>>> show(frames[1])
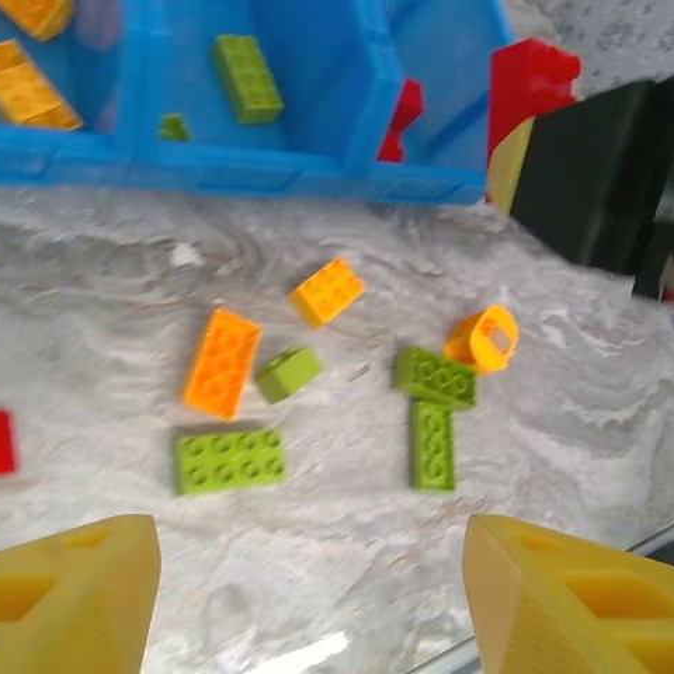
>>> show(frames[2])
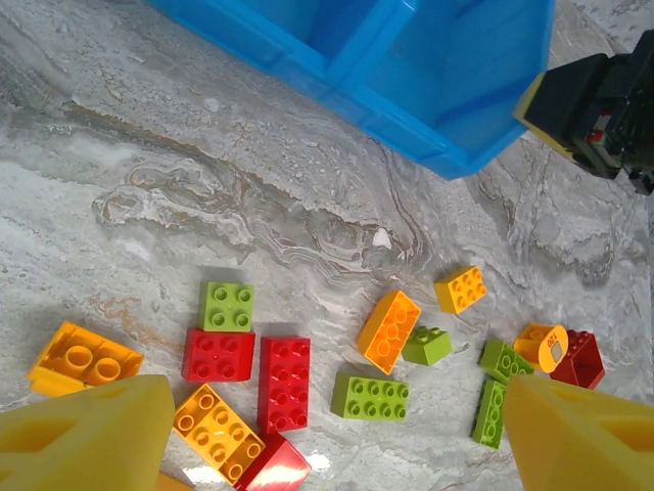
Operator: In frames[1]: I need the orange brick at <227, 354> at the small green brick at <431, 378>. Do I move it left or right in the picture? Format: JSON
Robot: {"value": "right"}
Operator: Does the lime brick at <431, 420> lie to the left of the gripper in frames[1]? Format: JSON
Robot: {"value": false}
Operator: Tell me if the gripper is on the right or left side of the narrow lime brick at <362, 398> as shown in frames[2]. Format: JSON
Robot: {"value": "left"}
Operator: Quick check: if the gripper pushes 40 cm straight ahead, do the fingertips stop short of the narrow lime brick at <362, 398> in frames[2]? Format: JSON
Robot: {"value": false}
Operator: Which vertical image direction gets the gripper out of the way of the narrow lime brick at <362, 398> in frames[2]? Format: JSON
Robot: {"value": "up"}
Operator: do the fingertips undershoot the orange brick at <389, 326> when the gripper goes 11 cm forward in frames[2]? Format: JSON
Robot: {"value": true}
